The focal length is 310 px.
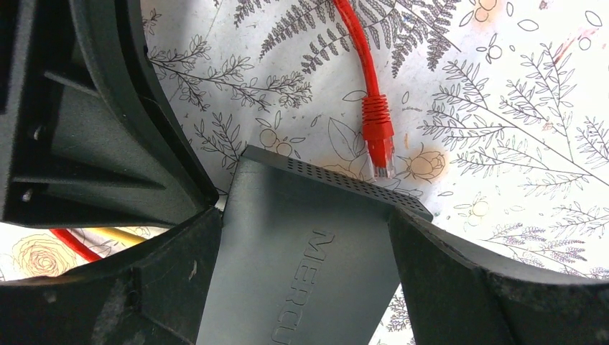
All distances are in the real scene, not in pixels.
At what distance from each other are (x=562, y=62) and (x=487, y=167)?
0.204ft

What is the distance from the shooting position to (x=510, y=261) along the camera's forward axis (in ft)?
0.267

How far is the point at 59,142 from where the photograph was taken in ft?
0.356

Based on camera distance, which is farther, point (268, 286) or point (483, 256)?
point (268, 286)

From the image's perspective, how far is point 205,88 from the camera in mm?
155

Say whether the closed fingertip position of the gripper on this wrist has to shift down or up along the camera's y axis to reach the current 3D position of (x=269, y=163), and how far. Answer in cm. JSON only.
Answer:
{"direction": "up", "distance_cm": 2.4}

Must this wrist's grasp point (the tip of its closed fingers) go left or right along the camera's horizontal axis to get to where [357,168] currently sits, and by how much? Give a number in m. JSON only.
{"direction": "right", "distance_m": 0.028}

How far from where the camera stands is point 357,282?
0.164 meters

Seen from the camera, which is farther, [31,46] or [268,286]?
[268,286]

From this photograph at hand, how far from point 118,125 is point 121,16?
3.8cm

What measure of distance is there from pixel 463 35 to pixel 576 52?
60mm

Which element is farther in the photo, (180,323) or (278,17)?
(278,17)

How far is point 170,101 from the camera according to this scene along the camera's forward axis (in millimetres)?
157

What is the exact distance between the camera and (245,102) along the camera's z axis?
15.8 centimetres

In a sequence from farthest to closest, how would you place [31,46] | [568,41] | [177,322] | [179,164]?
1. [568,41]
2. [179,164]
3. [177,322]
4. [31,46]

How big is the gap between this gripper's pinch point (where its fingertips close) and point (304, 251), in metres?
0.021

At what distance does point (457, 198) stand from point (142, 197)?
164 mm

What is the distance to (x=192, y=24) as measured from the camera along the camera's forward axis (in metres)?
0.146

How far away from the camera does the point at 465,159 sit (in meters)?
0.171

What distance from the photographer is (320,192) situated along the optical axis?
14.7 centimetres

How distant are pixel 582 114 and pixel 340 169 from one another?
133 mm

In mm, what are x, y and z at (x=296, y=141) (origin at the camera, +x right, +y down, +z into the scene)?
(-6, -18, 165)

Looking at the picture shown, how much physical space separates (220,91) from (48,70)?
0.246 feet

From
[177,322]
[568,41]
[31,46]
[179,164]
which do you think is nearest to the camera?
[31,46]

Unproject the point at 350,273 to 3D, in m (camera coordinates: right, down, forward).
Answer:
(0.023, 0.051, 0.162)

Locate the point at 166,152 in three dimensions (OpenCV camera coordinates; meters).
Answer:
(-0.056, -0.009, 0.123)

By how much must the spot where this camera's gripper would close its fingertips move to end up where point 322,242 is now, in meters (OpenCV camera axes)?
(0.008, 0.015, 0.006)
